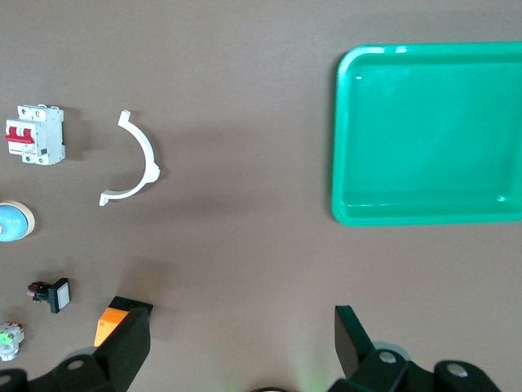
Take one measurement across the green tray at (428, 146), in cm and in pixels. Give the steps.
Real size ≈ 26.6 cm
Edge pixels: (426, 44), (426, 223)
Size in the image = 223 - 44 = 179 px
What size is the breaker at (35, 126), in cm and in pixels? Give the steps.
Real size ≈ 7.6 cm
Edge pixels: (35, 106), (35, 163)
Size in the image = 163 - 106 = 57 px
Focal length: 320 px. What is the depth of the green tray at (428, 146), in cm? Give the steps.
Distance = focal length · real size / size in the image = 320 · 26.6 / 179 = 47.6 cm
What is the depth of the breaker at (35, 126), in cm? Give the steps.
Distance = focal length · real size / size in the image = 320 · 7.6 / 57 = 42.7 cm
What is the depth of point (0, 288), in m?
0.55
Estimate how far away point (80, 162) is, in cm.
48.6
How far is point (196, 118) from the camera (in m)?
0.47
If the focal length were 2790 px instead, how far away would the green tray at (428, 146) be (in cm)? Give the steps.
Distance = focal length · real size / size in the image = 2790 · 26.6 / 179 = 414.6 cm
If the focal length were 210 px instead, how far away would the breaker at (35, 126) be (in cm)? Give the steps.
Distance = focal length · real size / size in the image = 210 · 7.6 / 57 = 28.0 cm
